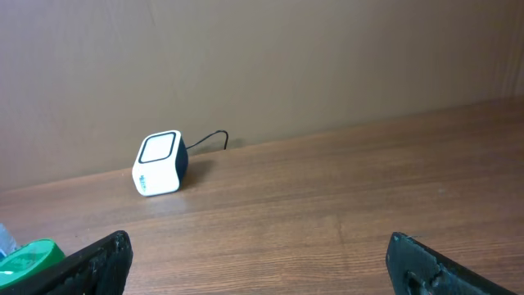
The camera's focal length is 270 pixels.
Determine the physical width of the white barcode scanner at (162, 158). Roughly 10.9 centimetres.
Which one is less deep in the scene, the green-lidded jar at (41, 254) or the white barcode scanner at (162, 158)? The green-lidded jar.
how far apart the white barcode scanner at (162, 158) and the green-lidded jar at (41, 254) Roughly 24.9 centimetres.
